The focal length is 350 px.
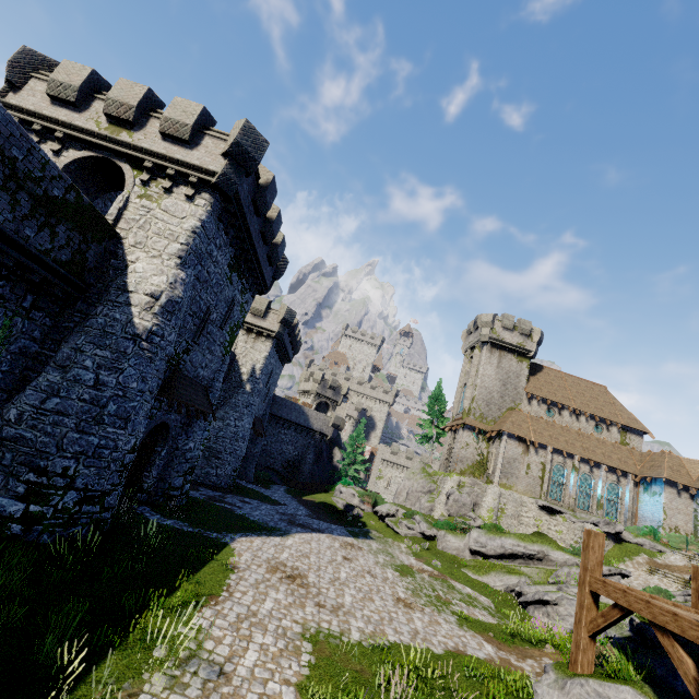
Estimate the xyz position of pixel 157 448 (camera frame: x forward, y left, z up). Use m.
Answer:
(17.78, 9.75, -5.03)

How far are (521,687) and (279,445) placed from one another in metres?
40.3

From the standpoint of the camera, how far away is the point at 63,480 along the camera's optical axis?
10891mm

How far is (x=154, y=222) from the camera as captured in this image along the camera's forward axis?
1427cm

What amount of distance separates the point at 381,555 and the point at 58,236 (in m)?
23.0

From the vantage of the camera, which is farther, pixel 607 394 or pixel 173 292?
pixel 607 394

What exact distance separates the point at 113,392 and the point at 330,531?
18.1 metres

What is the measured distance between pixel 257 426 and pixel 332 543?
16805 mm

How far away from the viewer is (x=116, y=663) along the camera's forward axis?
6.47m

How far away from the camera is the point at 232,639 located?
8336 mm

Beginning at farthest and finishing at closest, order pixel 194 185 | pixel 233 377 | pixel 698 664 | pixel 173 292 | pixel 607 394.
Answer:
pixel 607 394 → pixel 233 377 → pixel 194 185 → pixel 173 292 → pixel 698 664

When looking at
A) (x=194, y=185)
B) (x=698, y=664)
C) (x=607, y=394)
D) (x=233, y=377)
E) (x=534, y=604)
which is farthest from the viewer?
(x=607, y=394)

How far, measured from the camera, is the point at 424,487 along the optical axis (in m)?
41.4

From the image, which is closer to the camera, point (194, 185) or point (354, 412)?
point (194, 185)

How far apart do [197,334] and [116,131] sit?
9.13 m

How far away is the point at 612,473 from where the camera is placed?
37250 millimetres

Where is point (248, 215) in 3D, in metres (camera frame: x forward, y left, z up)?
(17.36, 5.02, 6.65)

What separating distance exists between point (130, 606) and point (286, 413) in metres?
40.4

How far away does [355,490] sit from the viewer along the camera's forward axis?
36.8 meters

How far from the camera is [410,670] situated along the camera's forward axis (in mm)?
9625

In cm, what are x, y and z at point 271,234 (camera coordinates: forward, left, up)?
(2019, 451, 666)

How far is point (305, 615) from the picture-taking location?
422 inches

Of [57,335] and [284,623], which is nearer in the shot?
[284,623]
